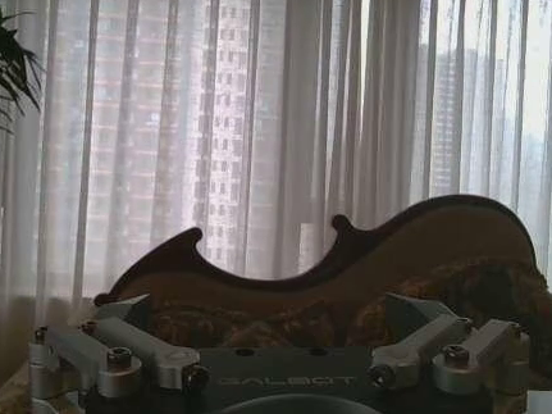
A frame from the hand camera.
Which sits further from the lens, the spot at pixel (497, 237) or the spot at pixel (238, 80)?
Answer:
The spot at pixel (238, 80)
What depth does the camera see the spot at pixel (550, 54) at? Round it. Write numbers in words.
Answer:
Two hundred sixty-eight centimetres
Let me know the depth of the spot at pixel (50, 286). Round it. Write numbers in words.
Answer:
Two hundred thirty-one centimetres
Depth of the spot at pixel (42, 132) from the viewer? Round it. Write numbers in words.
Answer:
Two hundred twenty-eight centimetres
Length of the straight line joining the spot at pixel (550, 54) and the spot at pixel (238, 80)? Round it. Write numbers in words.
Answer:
One hundred sixty-four centimetres
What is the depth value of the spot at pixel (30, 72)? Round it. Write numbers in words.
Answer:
Two hundred twenty-two centimetres
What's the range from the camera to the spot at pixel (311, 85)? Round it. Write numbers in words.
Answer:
Two hundred forty-eight centimetres
